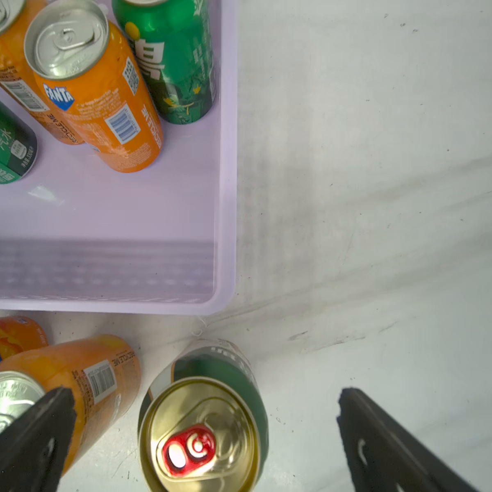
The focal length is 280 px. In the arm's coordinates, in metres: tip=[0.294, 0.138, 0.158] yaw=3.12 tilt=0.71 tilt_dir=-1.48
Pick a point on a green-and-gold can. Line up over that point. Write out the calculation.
Green-and-gold can: at (202, 434)
Spot straight below the gripper: (214, 381)
Error right in the picture ≈ -0.006 m
Error up in the picture ≈ -0.020 m
Picture right, in the arm's axes = (cos(yaw), sin(yaw)) = (cos(3.12), sin(3.12)) = (-1.000, 0.022)
Picture up, in the arm's axes = (-sin(yaw), cos(yaw)) = (-0.022, -1.000)
Move = error right × picture right + error up × picture up = -0.006 × (-1.000, 0.022) + (-0.020) × (-0.022, -1.000) = (0.006, 0.020) m
New position = tip + move = (0.294, 0.138) + (0.006, 0.020) = (0.300, 0.158) m
Distance to move = √(0.006² + 0.020²) = 0.021 m
Already lined up (within 0.02 m)? 0.021 ≥ 0.02, so no
